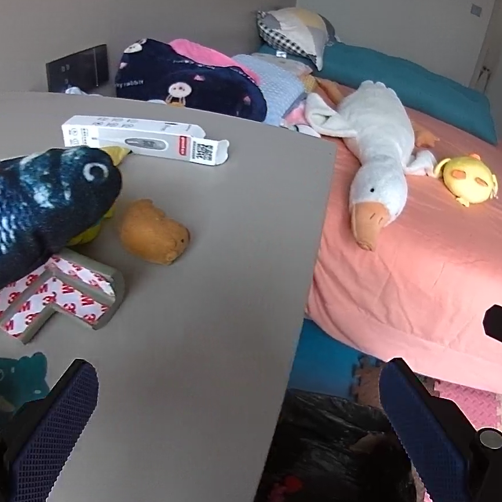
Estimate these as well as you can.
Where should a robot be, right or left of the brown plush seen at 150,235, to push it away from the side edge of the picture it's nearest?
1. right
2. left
2

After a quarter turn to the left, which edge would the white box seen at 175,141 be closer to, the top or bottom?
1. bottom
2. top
1

